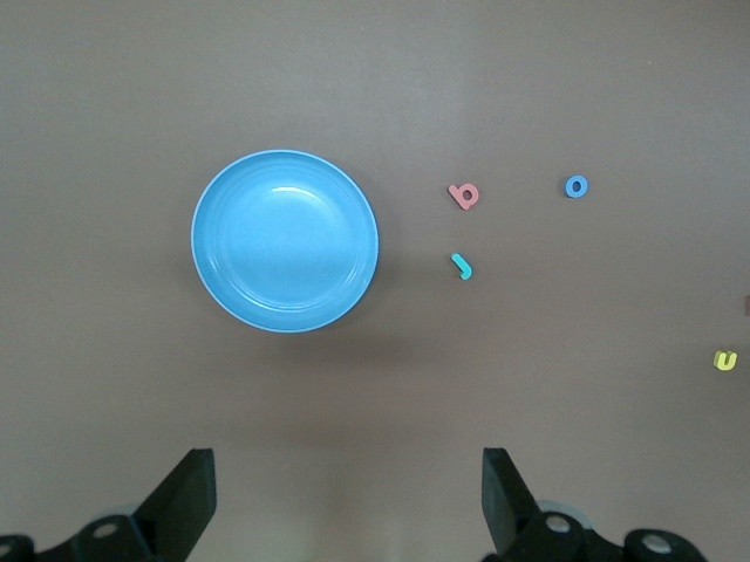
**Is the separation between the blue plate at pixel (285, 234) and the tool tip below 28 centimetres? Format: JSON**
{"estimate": false}

